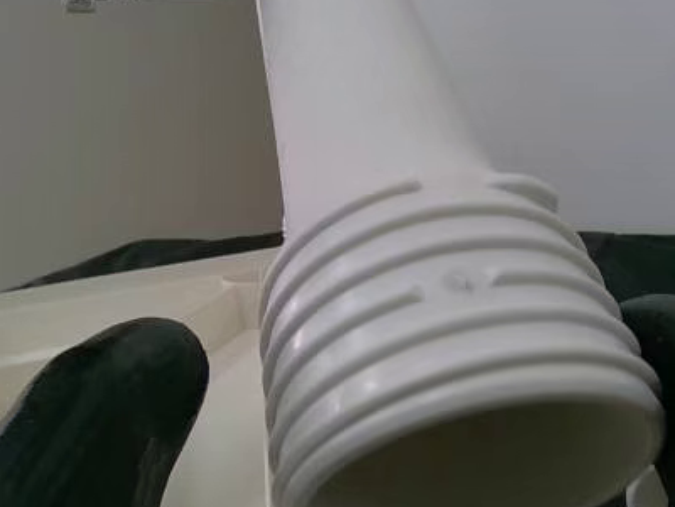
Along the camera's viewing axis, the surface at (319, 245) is 8cm out.
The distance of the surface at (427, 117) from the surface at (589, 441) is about 5cm.
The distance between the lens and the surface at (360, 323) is 7cm.
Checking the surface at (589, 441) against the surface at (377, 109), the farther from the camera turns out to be the surface at (377, 109).
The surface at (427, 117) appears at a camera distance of 10cm.
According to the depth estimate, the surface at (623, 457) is 8cm from the camera.
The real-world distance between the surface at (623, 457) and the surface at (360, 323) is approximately 4cm.
